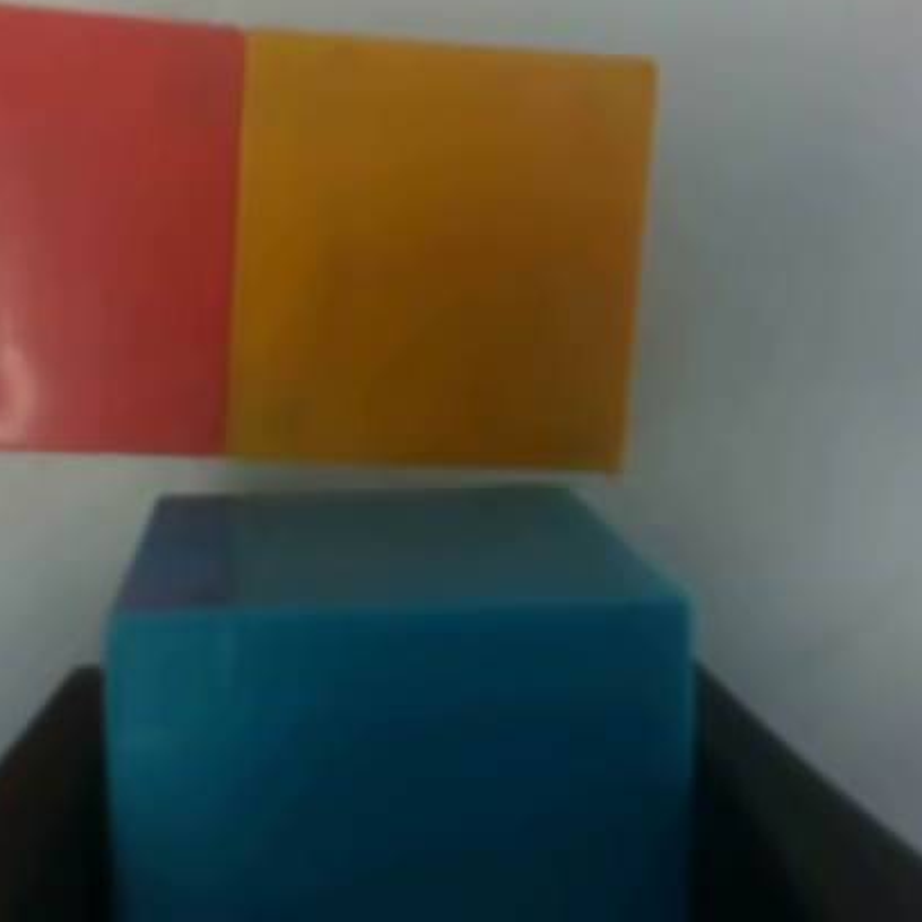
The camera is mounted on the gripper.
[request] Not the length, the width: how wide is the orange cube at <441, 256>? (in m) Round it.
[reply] 0.04
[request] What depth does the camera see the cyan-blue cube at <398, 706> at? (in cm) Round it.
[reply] 10
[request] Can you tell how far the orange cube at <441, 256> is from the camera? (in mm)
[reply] 127
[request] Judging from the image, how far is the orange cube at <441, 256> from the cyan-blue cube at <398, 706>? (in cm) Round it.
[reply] 4
